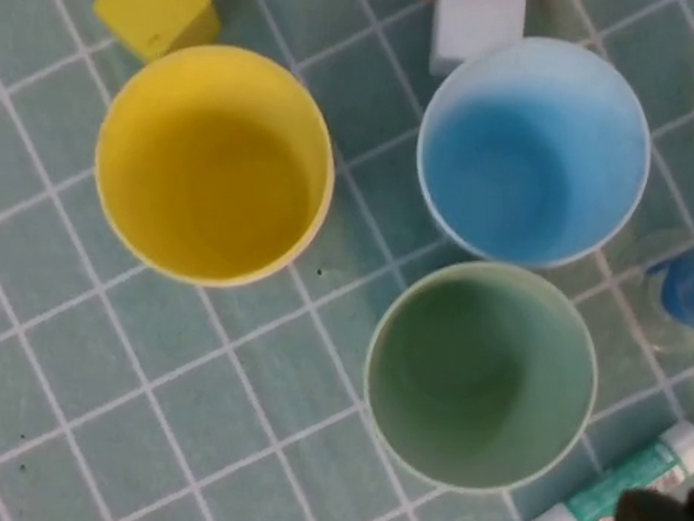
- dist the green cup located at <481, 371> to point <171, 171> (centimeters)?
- ~14.8 cm
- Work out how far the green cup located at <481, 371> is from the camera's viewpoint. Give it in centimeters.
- Approximately 37.6 cm.
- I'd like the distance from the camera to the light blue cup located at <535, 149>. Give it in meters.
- Its depth is about 0.380 m.
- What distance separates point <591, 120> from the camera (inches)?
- Point <591, 120> sits about 13.8 in away.
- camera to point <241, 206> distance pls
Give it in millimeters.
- It's 370 mm away.
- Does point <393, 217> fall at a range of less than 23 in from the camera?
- Yes
